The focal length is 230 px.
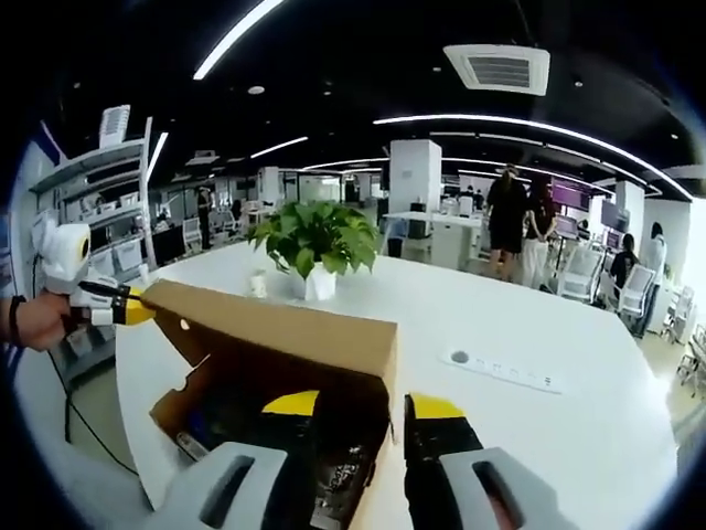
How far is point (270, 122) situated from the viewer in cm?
348.5

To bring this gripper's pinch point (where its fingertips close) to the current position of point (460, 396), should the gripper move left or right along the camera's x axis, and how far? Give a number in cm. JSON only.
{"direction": "right", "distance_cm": 16.1}

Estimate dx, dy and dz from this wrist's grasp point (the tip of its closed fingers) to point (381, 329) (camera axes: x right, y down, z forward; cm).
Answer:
(0.1, -2.6, 1.9)

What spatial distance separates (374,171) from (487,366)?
5.622m

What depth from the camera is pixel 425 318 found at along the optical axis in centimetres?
60.5

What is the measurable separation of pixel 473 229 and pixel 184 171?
633.2cm

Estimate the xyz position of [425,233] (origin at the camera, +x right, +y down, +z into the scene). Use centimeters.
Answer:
(123.6, -99.5, 438.8)

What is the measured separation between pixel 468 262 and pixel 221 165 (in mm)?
6022

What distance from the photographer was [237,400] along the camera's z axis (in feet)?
0.959

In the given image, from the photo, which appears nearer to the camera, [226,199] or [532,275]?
[532,275]

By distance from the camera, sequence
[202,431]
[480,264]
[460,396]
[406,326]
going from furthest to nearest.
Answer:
[480,264] > [406,326] > [460,396] > [202,431]

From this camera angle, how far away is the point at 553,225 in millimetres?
1939

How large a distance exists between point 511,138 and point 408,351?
519.9 cm

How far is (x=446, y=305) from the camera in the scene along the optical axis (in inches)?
26.46

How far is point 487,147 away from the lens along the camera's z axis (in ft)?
14.520

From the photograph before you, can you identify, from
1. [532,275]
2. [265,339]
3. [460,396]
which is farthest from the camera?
[532,275]

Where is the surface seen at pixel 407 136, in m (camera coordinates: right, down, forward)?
(1.041, -3.400, 4.512)

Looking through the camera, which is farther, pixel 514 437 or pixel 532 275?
pixel 532 275

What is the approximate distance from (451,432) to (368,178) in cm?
586.7

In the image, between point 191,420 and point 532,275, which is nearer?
point 191,420

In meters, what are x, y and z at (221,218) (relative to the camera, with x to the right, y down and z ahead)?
(-3.399, -1.597, 4.718)

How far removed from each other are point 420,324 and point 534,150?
19.380ft

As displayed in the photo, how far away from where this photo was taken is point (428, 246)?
4.273 m

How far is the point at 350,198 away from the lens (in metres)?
5.530

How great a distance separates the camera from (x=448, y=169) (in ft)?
17.868

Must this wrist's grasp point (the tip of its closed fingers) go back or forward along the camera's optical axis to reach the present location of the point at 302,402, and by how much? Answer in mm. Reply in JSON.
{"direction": "back", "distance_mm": 35}

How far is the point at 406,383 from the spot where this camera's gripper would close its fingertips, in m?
0.298
